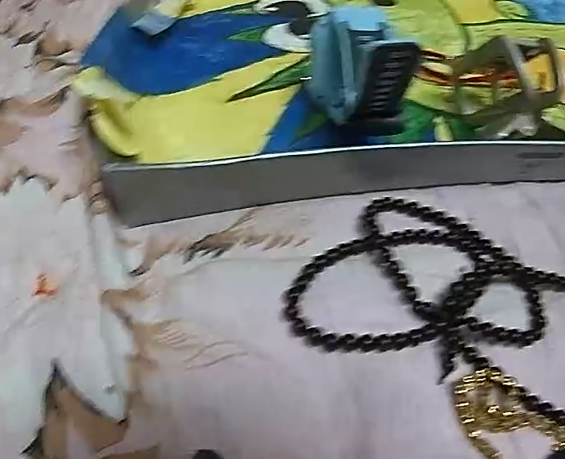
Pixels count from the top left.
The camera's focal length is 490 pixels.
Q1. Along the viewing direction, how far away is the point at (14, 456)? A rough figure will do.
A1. 14 cm.

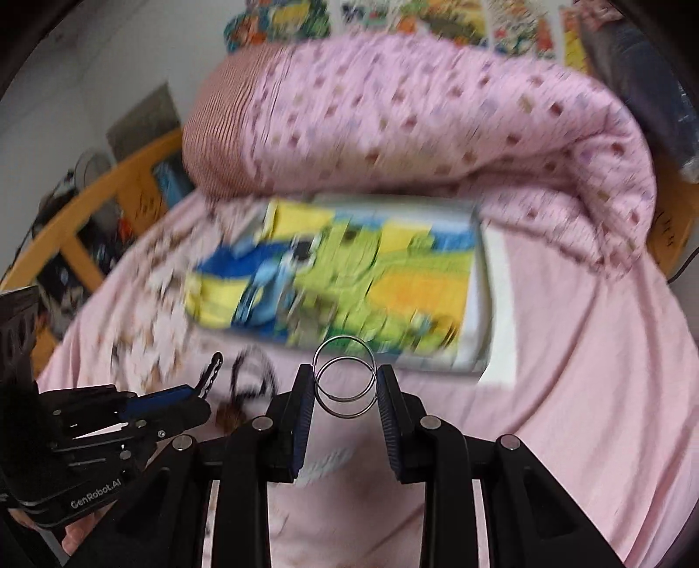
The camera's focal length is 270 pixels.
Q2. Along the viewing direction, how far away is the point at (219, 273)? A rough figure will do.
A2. 36 cm.

